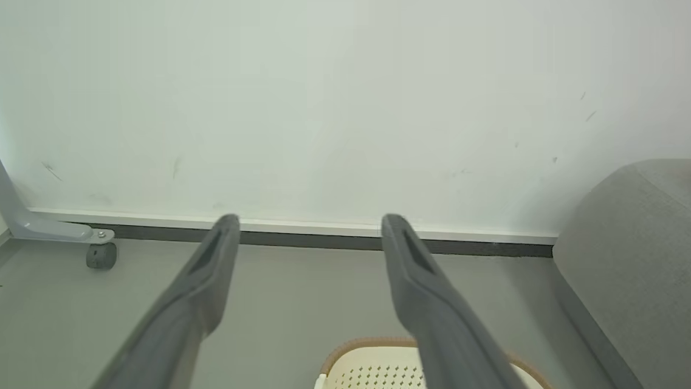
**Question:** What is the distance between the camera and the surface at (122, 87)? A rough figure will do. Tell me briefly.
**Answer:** The camera sees the surface at (122, 87) at a depth of 0.62 m.

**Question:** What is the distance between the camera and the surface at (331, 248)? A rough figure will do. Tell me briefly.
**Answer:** The camera sees the surface at (331, 248) at a depth of 0.84 m.

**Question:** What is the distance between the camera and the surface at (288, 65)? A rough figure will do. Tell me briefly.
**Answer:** The camera sees the surface at (288, 65) at a depth of 0.63 m.

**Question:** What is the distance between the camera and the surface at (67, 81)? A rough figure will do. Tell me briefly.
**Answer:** The camera sees the surface at (67, 81) at a depth of 0.60 m.

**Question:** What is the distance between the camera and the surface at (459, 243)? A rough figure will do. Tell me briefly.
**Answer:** The camera sees the surface at (459, 243) at a depth of 0.85 m.

